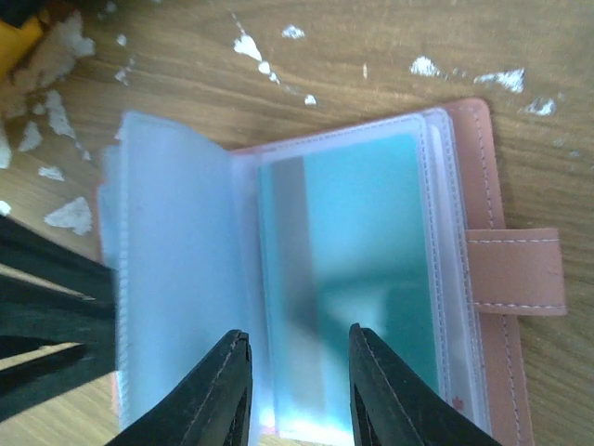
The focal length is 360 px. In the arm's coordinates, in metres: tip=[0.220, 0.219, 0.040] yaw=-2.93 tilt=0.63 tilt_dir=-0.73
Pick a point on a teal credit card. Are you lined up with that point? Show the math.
Teal credit card: at (345, 262)
Going straight down, the gripper lands at: (322, 333)
Gap right in the picture ≈ 0.009 m
Gap up in the picture ≈ 0.022 m
Picture right, in the arm's axes = (cos(yaw), sin(yaw)) = (cos(-2.93), sin(-2.93)) = (-0.978, -0.210)
Picture up, in the arm's axes = (-sin(yaw), cos(yaw)) = (0.210, -0.978)
Move = gap right * picture right + gap up * picture up = 0.009 * (-0.978, -0.210) + 0.022 * (0.210, -0.978) = (-0.004, -0.023) m
Goal = tip + move = (0.220, 0.219) + (-0.004, -0.023) = (0.216, 0.196) m
Distance to move = sqrt((-0.004)^2 + (-0.023)^2) = 0.023 m
Lined up (within 0.02 m)? 0.023 >= 0.02, so no
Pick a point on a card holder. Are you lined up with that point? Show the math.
Card holder: at (200, 220)
Going straight down, the gripper lands at: (322, 333)
Gap right in the picture ≈ -0.033 m
Gap up in the picture ≈ 0.035 m
Picture right, in the arm's axes = (cos(yaw), sin(yaw)) = (cos(-2.93), sin(-2.93)) = (-0.978, -0.210)
Picture up, in the arm's axes = (-sin(yaw), cos(yaw)) = (0.210, -0.978)
Move = gap right * picture right + gap up * picture up = -0.033 * (-0.978, -0.210) + 0.035 * (0.210, -0.978) = (0.040, -0.027) m
Goal = tip + move = (0.220, 0.219) + (0.040, -0.027) = (0.260, 0.192) m
Distance to move = sqrt(0.040^2 + (-0.027)^2) = 0.048 m
Lined up (within 0.02 m)? 0.048 >= 0.02, so no
